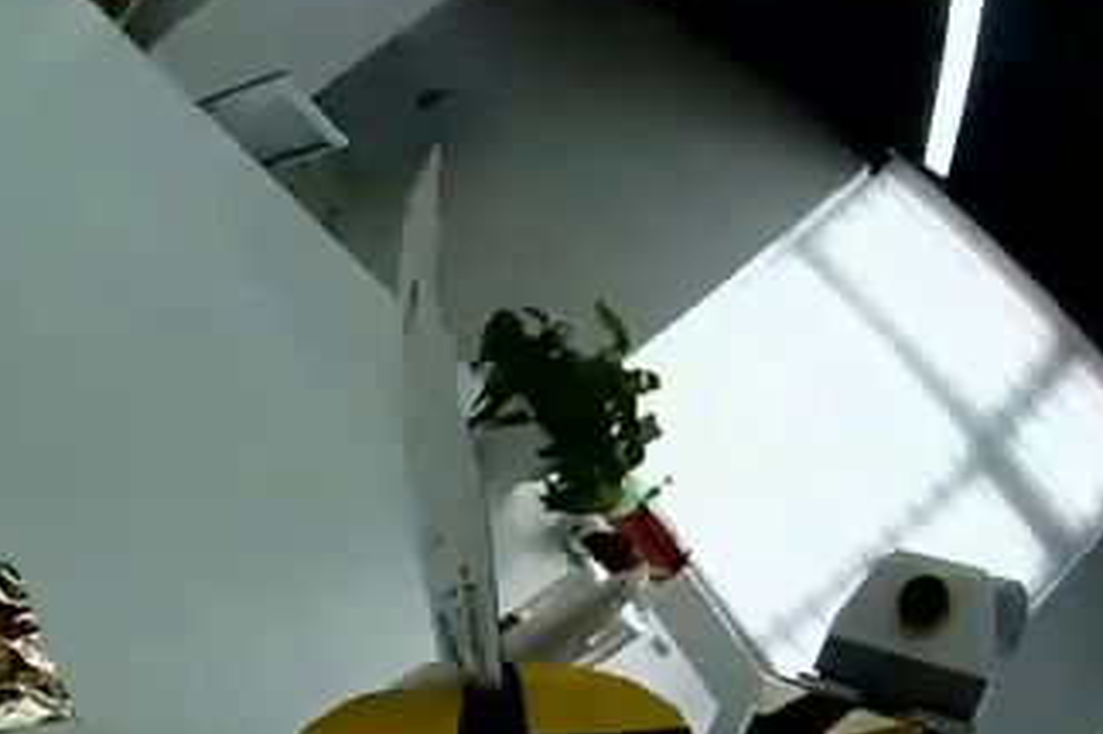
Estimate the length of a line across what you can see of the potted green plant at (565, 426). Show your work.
Actual size ≈ 32.1 cm
Edges: (565, 326), (565, 510)
Size in pixels = 510 - 326 = 184 px
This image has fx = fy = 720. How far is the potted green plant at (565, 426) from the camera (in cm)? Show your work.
Depth = focal length · actual size / size in pixels = 720 · 32.1 / 184 = 125.6 cm
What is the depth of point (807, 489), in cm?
240.1
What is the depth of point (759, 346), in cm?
266.3
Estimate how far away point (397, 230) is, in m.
3.289
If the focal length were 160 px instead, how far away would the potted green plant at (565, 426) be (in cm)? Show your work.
Depth = focal length · actual size / size in pixels = 160 · 32.1 / 184 = 27.9 cm
